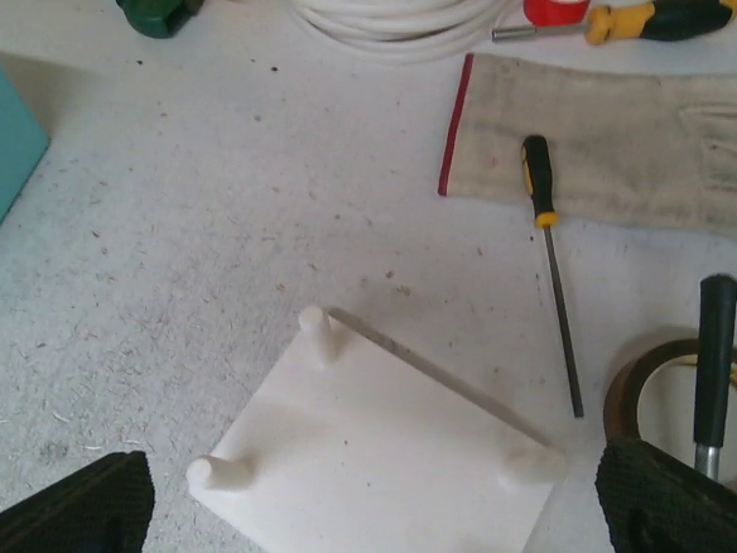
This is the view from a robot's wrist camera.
Question: Which way and how far, on each of its three axes, should the hand travel to reach the teal box @ column 5, row 142 (cm)?
Answer: left: 22.8 cm, up: 2.5 cm and forward: 23.9 cm

Question: What do the fingertips have to move, sideways, up/down and forward/back, to reach the yellow-black handle @ column 664, row 28 (cm)?
Answer: right: 22.1 cm, up: 9.1 cm and forward: 35.4 cm

Question: Does aligning the hand with the thin screwdriver @ column 538, row 177 involve moving right? Write 1 for yes and 0 for no.
Answer: 1

Question: Tool frame: the thin screwdriver @ column 538, row 177's up/down offset from the tool axis (cm)?
Answer: up: 0.4 cm

Question: What is the depth gap between the gripper fingertips and the thin screwdriver @ column 538, row 177, along the approach direction only (cm)?
Answer: about 24.0 cm

